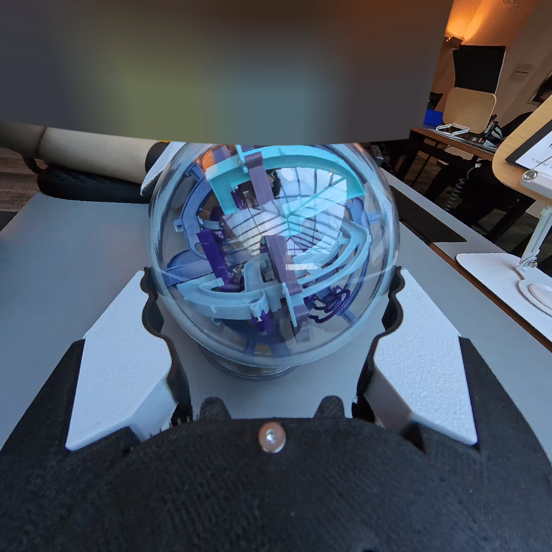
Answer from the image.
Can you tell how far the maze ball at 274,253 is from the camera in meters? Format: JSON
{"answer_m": 0.098}
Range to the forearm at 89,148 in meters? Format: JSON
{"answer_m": 0.302}
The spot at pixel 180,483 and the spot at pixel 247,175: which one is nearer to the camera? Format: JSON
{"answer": "spot at pixel 180,483"}
